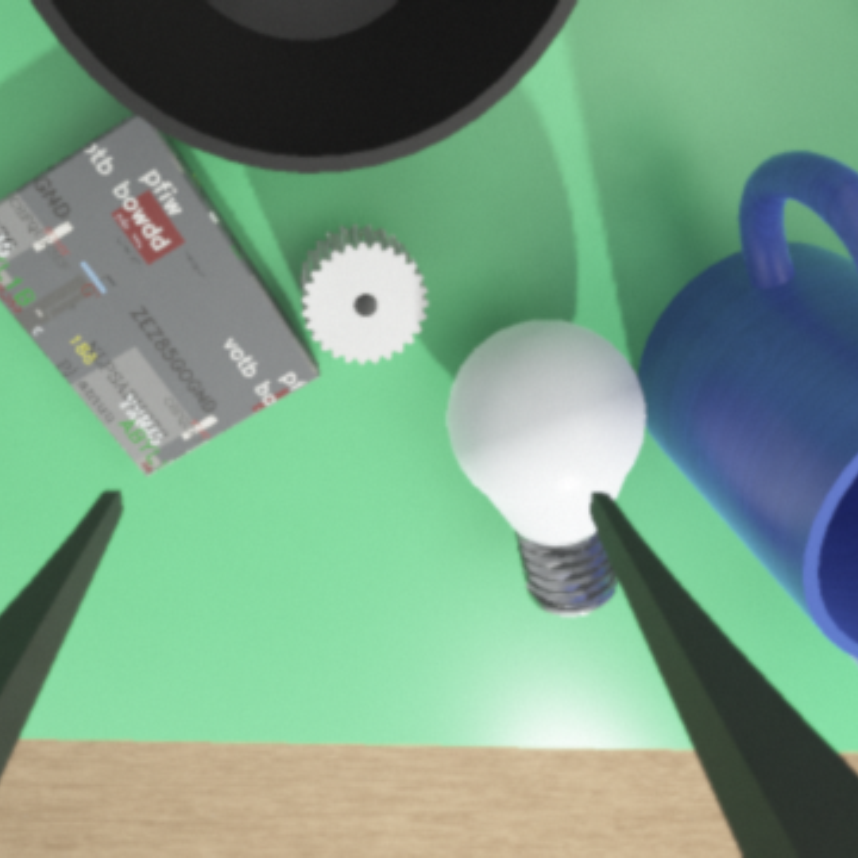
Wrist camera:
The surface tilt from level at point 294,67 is 56 degrees.
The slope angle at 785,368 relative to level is 90 degrees.
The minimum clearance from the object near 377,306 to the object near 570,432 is 15 millimetres.
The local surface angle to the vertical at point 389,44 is 34 degrees.
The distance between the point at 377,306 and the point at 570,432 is 55 millimetres.
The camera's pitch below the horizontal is 62 degrees.
